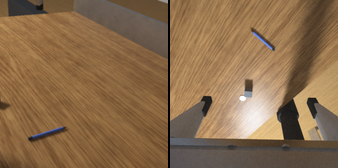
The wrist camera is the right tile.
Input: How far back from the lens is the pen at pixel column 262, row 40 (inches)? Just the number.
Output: 15
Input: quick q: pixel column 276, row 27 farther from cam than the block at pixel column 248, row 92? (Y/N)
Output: N
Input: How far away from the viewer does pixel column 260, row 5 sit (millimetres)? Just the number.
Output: 337
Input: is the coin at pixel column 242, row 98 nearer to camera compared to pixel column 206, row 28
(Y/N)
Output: N
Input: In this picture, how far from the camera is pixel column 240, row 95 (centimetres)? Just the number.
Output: 50
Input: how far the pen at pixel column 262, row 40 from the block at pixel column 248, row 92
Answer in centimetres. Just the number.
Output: 18
